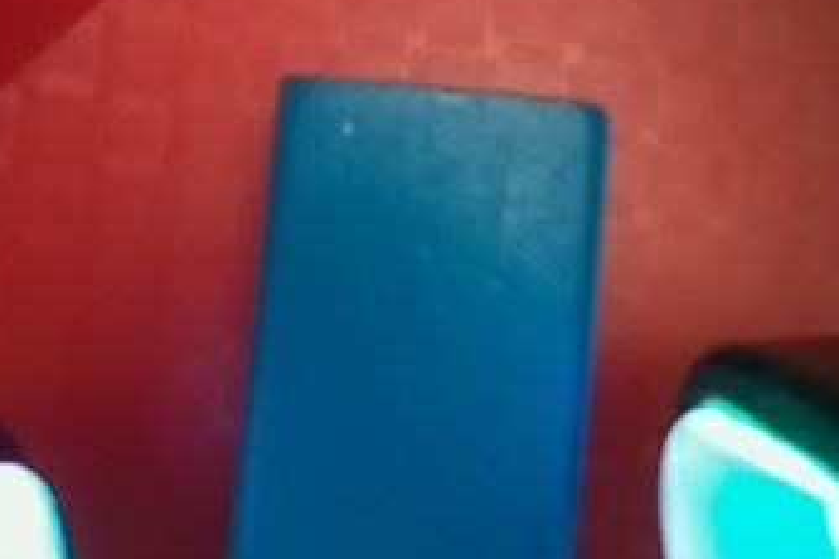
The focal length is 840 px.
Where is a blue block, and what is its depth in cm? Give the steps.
Position in the image: (419, 383)
Edges: (245, 418), (581, 452)
Apparent span = sqrt((581 - 245)**2 + (452 - 418)**2) = 338 px
Physical span ~ 3.0 cm
Depth = focal length * physical span / apparent span = 840 * 3.0 / 338 = 7.5 cm
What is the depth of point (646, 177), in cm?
8.9
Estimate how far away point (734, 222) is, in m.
0.088
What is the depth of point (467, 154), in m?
0.074
